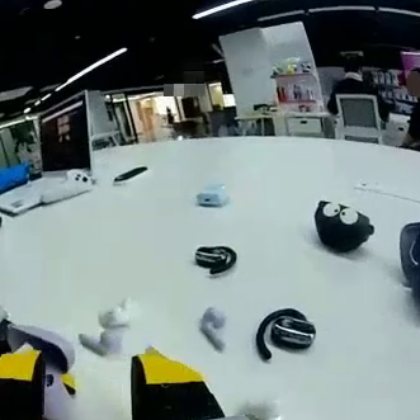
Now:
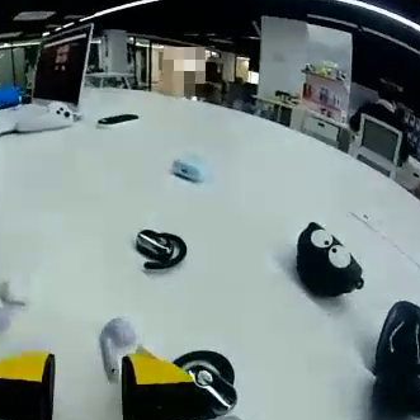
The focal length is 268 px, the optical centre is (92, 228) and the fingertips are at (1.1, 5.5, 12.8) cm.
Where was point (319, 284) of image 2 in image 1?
[341, 243]
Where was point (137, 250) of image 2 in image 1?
[198, 264]
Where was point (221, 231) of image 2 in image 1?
[255, 234]
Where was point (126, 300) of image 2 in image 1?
[206, 298]
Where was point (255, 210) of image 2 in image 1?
[274, 210]
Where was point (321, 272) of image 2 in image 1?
[339, 233]
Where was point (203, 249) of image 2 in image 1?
[247, 250]
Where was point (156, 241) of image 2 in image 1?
[211, 253]
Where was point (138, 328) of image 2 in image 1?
[225, 312]
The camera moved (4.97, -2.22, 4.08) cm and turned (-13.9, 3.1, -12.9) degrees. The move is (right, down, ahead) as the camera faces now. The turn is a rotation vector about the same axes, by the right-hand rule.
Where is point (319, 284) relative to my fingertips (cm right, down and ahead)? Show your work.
Same point in image 1: (341, 243)
Lens distortion: too large to triangulate
Depth by eye ≈ 15.0 cm
Right of the camera ≈ 17.6 cm
Down from the camera ≈ 4.4 cm
Offset = (right, down, depth) − fingertips = (17.6, 4.4, 15.0) − (1.1, 5.5, 12.8) = (16.5, -1.1, 2.2) cm
Is that point where the fingertips would close? no
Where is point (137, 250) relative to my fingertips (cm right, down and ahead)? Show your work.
Same point in image 1: (198, 264)
Lens distortion: too large to triangulate
Depth by eye ≈ 21.3 cm
Right of the camera = (x − centre x) × depth ÷ focal length = (137 − 92) × 21.3 ÷ 268 = 3.6 cm
Down from the camera = (y − centre y) × depth ÷ focal length = (250 − 228) × 21.3 ÷ 268 = 1.7 cm
Offset = (right, down, depth) − fingertips = (3.6, 1.7, 21.3) − (1.1, 5.5, 12.8) = (2.5, -3.8, 8.5) cm
Is that point where the fingertips would close? no
